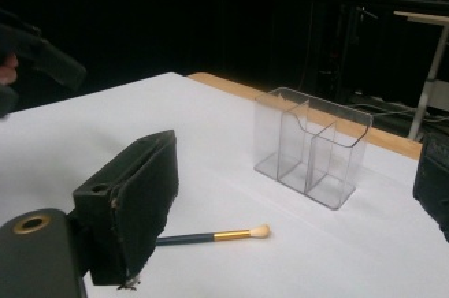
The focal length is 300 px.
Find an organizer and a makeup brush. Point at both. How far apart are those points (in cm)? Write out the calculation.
Organizer: at (305, 155), depth ≈ 33.6 cm
Makeup brush: at (259, 233), depth ≈ 29.5 cm
Offset across the image ≈ 9.1 cm
Depth offset = 33.6 - 29.5 = 4.1 cm
Straight-line distance = √(offset across the image² + depth offset²) = √(9.1² + 4.1²) = 10.0 cm
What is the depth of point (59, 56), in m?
0.277
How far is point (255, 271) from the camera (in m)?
0.267
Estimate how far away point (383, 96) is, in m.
2.257
